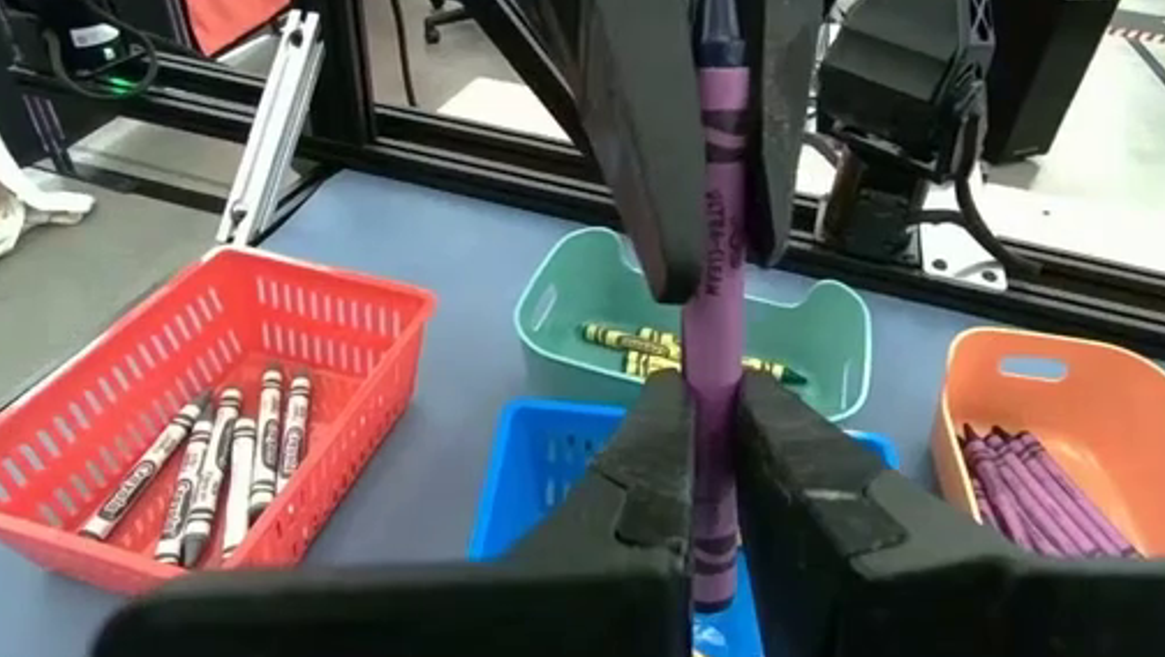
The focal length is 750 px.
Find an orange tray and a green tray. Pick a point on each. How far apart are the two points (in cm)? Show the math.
Orange tray: at (1073, 389), depth ≈ 35.7 cm
Green tray: at (585, 290), depth ≈ 39.1 cm
Offset in the image plane ≈ 24.1 cm
Depth offset = 39.1 − 35.7 = 3.4 cm
Total distance = √(offset in the image plane² + depth offset²) = √(24.1² + 3.4²) = 24.3 cm
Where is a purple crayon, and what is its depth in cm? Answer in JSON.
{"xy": [715, 308], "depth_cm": 9.6}
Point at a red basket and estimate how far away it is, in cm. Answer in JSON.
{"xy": [257, 308], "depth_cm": 35.9}
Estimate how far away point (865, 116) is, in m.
0.415
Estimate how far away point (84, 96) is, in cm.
54.4
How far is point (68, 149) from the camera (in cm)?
190.5
